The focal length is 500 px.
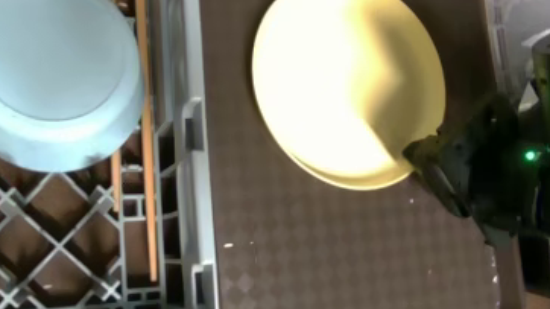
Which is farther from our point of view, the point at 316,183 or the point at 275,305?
the point at 316,183

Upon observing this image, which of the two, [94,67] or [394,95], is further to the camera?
[394,95]

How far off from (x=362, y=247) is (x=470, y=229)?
4.57 inches

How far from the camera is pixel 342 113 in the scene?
44.3 centimetres

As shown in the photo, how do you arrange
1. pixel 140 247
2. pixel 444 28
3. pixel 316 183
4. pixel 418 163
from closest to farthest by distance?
1. pixel 140 247
2. pixel 418 163
3. pixel 316 183
4. pixel 444 28

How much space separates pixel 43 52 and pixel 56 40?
0.034 feet

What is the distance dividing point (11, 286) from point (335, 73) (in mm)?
310

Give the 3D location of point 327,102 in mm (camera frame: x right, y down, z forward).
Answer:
(43, -43, 439)

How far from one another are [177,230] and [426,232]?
0.762ft

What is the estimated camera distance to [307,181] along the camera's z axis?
418mm

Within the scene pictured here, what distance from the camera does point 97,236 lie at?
334 mm

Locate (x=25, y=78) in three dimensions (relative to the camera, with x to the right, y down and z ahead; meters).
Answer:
(-0.135, -0.041, 0.255)

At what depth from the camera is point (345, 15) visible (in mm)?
463

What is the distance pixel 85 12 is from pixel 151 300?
0.193m

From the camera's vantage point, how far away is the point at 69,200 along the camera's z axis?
1.093 ft

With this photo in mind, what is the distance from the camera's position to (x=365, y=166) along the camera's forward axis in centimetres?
44.3

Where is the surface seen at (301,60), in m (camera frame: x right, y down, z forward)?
(0.021, -0.079, 0.436)

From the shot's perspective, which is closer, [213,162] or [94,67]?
[94,67]

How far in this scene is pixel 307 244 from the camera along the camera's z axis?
1.336ft

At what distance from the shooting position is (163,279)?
0.338 m

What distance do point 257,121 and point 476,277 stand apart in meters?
0.249

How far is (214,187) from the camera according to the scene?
38.4 cm

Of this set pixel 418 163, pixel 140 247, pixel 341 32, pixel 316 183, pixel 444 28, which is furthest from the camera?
pixel 444 28
